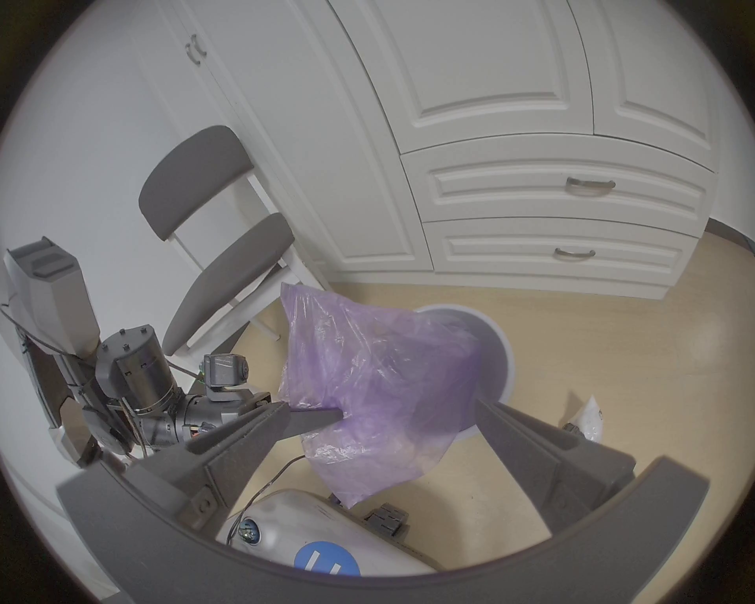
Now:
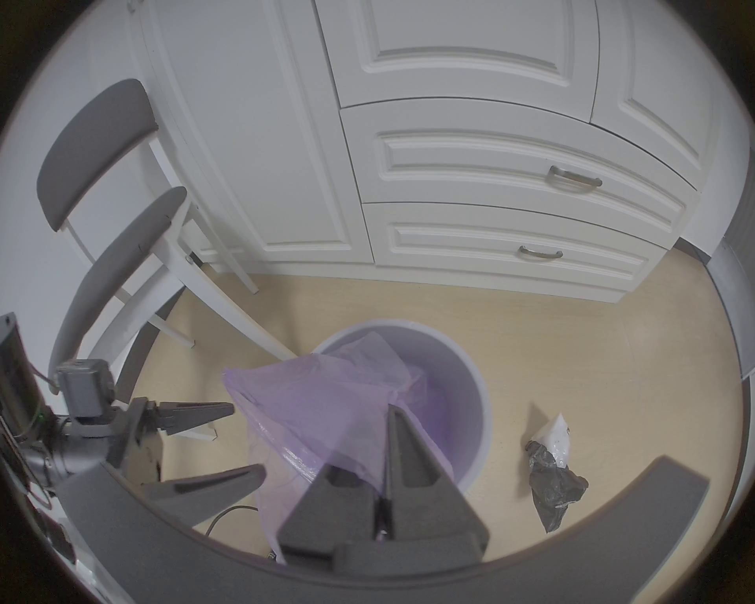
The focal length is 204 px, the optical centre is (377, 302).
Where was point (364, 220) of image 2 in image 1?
[424, 236]
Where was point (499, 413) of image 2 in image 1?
[540, 398]
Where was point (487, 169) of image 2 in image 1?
[515, 188]
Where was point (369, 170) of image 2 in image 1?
[425, 197]
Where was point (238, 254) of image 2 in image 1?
[320, 265]
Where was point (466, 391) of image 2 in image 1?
[498, 355]
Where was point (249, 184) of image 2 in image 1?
[332, 210]
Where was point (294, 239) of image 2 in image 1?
[368, 252]
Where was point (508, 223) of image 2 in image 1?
[541, 230]
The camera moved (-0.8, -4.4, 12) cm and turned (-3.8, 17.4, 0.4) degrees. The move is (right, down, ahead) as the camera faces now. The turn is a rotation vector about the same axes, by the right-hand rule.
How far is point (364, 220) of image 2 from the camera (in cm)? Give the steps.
Match in image 1: (424, 236)
Lens distortion: small
Without the rotation = (424, 236) rotated by (3.8, -17.4, -0.4) degrees = (361, 222)
Parallax in x = 361 - 364 = -3 px, too small to triangulate
Depth by eye ≈ 43.6 cm
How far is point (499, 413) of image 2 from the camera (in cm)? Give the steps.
Match in image 1: (540, 398)
Lens distortion: too large to triangulate
Depth by eye ≈ 36.0 cm
